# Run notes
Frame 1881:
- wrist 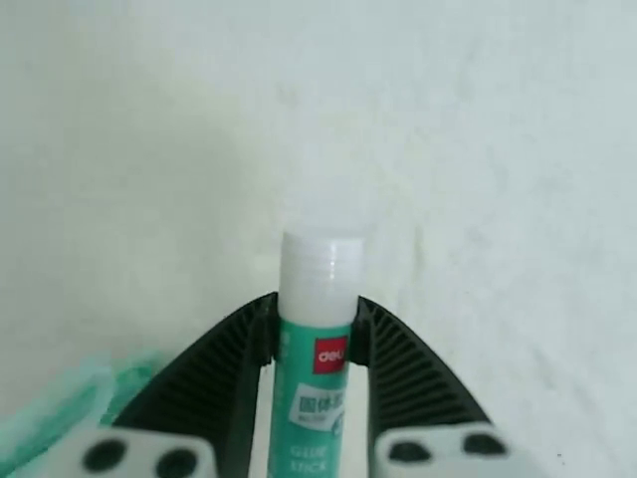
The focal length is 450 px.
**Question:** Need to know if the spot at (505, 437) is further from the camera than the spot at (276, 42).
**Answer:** Nope

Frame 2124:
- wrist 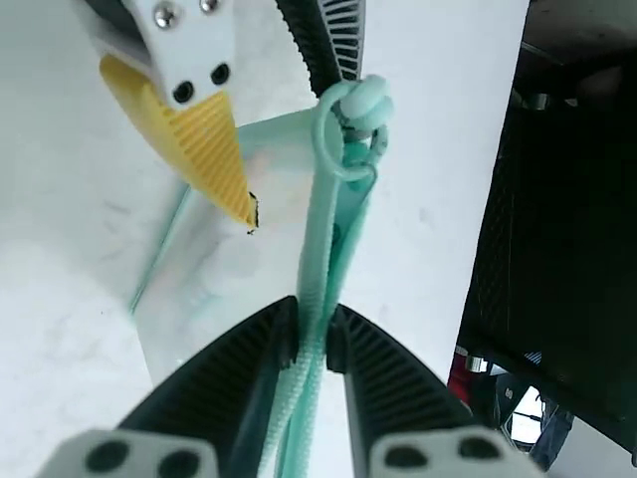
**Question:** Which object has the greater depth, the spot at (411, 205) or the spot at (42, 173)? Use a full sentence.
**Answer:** Out of the spot at (411, 205) and the spot at (42, 173), the one further from the camera is the spot at (411, 205).

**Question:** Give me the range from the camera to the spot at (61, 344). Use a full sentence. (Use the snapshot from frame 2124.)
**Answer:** In camera coordinates, the spot at (61, 344) has a depth of 279 mm.

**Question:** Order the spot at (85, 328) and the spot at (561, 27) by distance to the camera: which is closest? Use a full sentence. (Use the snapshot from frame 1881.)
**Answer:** Comparing the spot at (85, 328) with the spot at (561, 27), the nearer to the camera is the spot at (561, 27).

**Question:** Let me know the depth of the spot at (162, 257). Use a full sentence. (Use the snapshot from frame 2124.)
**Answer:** The range from the camera to the spot at (162, 257) is 291 mm.

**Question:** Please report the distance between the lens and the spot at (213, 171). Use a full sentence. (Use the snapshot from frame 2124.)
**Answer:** The spot at (213, 171) has a depth from the camera of 153 mm.

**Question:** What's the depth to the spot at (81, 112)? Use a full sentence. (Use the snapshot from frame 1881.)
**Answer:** In camera coordinates, the spot at (81, 112) has a depth of 188 mm.

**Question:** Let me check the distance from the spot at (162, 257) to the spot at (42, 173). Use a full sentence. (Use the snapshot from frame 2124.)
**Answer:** The spot at (162, 257) and the spot at (42, 173) sit about 82 mm from each other.

